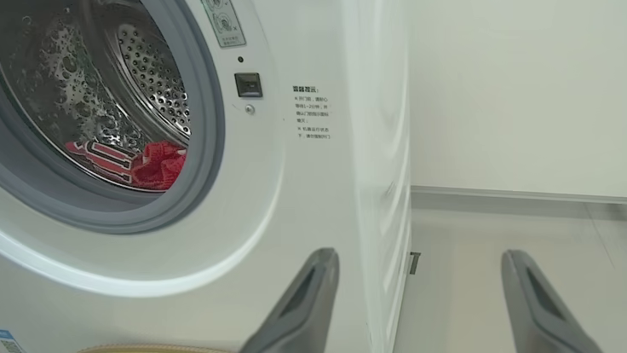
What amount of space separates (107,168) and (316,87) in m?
0.325

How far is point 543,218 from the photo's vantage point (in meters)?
0.925

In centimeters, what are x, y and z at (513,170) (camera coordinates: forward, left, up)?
(90.2, -44.9, 2.2)

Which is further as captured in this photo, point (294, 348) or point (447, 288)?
point (447, 288)

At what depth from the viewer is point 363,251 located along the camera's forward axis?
1.309 ft

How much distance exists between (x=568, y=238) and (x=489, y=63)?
409 mm

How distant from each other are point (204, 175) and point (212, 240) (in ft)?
0.230

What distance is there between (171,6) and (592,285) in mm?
744

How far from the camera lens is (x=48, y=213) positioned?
1.683ft

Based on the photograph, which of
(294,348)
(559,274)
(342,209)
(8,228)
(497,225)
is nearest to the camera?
(294,348)

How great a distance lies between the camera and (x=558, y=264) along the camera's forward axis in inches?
29.43

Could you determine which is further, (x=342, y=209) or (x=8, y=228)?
(x=8, y=228)

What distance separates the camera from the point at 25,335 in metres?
0.574

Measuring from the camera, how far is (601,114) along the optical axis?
815 millimetres

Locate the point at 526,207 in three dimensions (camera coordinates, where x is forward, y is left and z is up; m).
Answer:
(0.990, -0.538, -0.069)

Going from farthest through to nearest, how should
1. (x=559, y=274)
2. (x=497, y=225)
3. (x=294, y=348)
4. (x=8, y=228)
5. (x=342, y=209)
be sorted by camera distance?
(x=497, y=225) → (x=559, y=274) → (x=8, y=228) → (x=342, y=209) → (x=294, y=348)

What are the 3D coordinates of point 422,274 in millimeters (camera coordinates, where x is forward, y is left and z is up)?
(838, -223, -203)

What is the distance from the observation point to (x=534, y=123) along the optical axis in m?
0.857

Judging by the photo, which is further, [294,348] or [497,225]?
[497,225]

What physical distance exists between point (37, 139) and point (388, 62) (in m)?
0.414

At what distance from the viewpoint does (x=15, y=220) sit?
529mm

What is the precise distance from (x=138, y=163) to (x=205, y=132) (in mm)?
184

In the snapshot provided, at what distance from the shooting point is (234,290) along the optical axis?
45.5 centimetres
